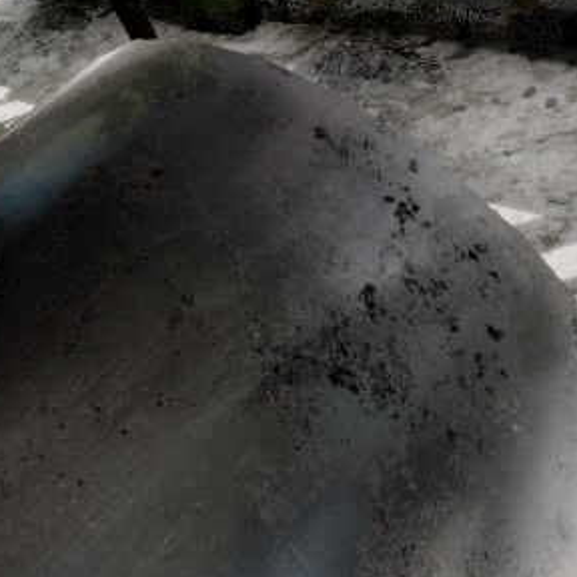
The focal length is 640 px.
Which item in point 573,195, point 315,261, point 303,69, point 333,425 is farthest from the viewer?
point 303,69

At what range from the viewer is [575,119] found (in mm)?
7484

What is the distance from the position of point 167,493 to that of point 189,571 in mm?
190

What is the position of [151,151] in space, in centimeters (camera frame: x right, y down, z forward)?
(-41, -40, 205)

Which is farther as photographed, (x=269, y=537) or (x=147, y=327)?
(x=147, y=327)

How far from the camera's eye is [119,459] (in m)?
1.53

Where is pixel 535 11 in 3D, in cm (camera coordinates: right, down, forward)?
(318, -345, 855)

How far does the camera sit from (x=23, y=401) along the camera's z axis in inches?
62.7

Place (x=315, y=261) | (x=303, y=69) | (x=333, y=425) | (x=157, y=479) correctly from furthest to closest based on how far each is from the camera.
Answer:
(x=303, y=69) > (x=315, y=261) > (x=333, y=425) > (x=157, y=479)

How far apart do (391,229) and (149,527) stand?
3.47ft

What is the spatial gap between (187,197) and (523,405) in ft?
3.84

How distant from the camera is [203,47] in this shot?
2397mm

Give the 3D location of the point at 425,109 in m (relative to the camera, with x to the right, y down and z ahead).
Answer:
(1.80, -2.25, 8.59)

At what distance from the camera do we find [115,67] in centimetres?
256

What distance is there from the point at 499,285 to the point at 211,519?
108 centimetres

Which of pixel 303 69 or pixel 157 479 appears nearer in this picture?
pixel 157 479

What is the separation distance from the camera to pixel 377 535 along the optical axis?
1598 mm

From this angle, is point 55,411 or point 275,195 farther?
point 275,195

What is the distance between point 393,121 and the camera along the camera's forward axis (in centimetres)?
863

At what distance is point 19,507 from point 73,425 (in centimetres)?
22

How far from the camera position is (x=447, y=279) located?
1.88 meters

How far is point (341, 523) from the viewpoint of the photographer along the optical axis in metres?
1.57

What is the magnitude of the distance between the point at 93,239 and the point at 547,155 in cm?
648
